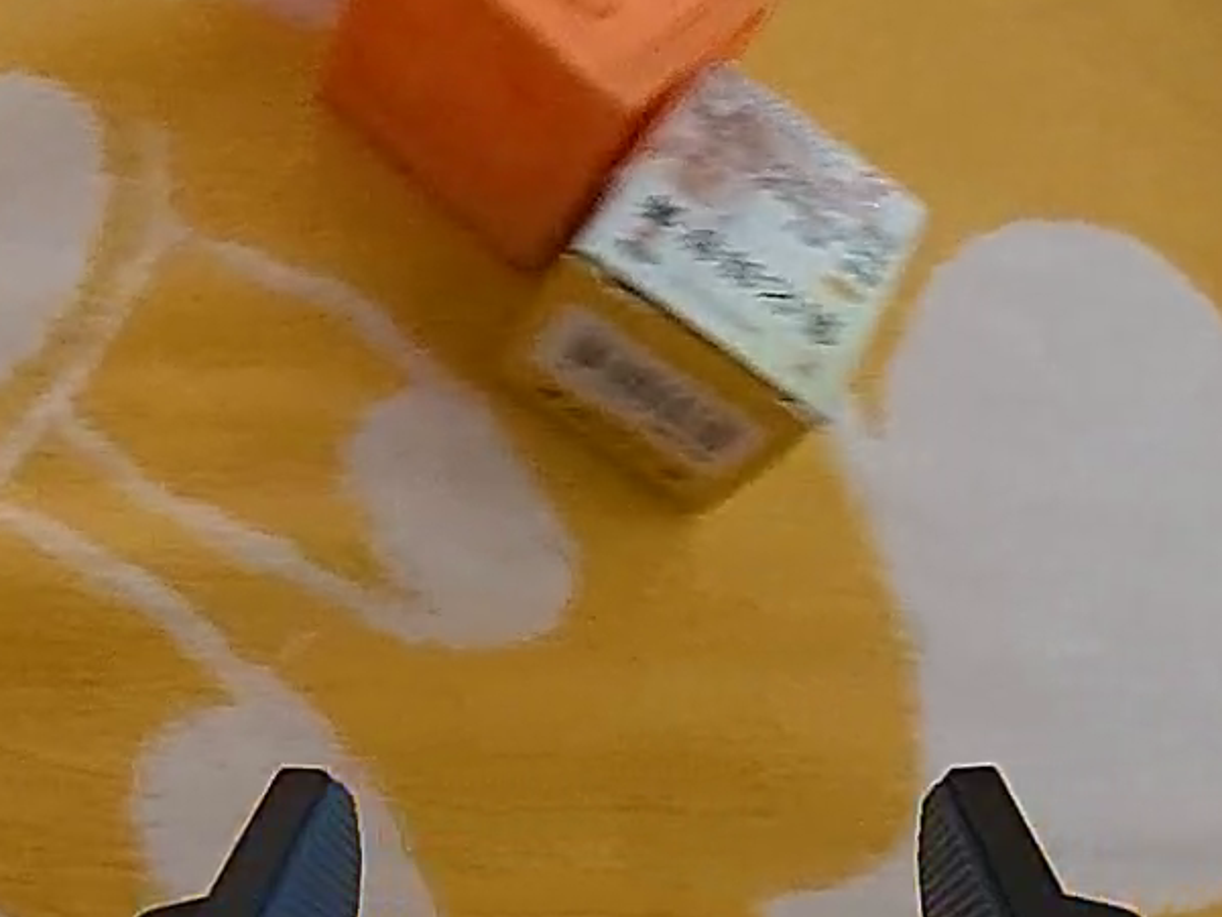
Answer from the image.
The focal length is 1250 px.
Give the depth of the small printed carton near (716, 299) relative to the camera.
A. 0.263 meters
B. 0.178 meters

B

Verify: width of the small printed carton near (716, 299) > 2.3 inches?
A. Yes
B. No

B

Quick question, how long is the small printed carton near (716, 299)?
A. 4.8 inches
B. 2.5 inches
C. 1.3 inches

B

